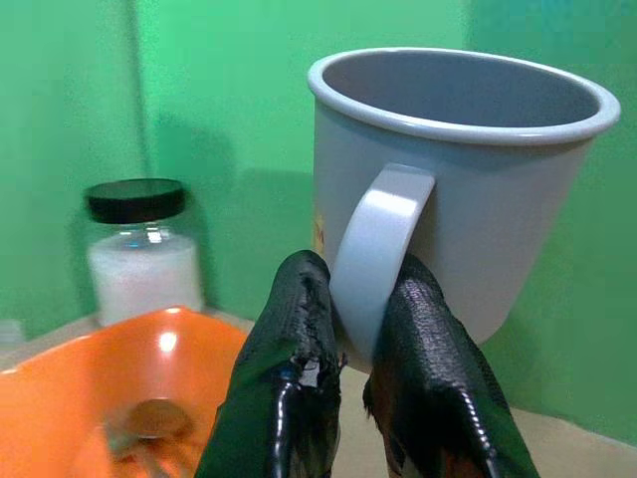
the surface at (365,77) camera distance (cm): 13.9
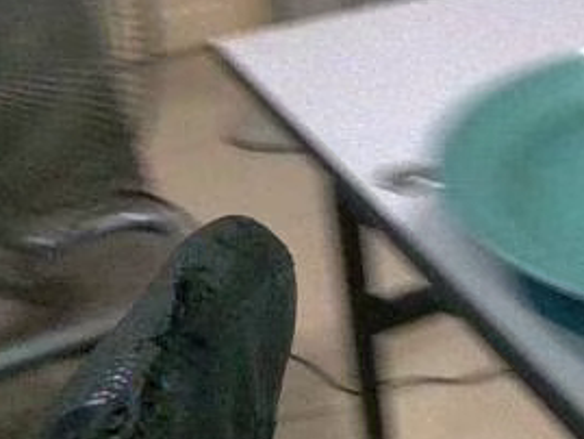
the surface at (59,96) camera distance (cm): 78.3
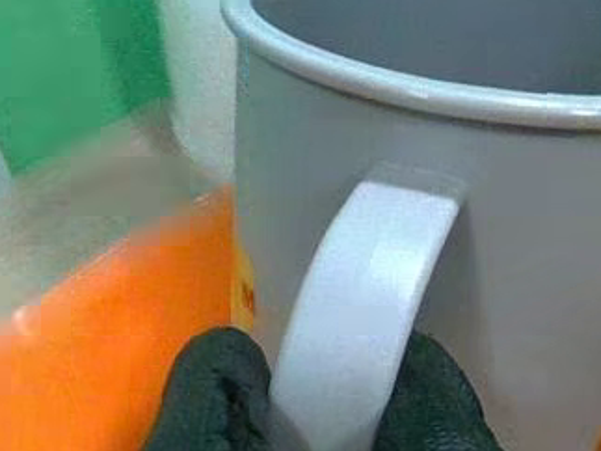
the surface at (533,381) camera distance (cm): 10.8
